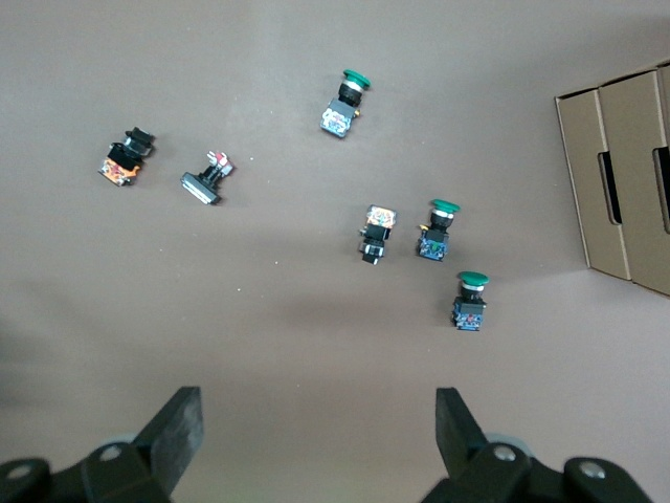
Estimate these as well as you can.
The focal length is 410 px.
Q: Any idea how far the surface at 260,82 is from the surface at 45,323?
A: 466 millimeters.
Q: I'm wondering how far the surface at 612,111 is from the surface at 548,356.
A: 349 millimeters.
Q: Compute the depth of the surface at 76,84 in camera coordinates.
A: 524 millimeters.
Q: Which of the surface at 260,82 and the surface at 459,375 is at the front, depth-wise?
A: The surface at 260,82.
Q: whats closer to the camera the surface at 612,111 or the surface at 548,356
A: The surface at 612,111.
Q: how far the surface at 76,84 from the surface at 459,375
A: 665 millimeters.
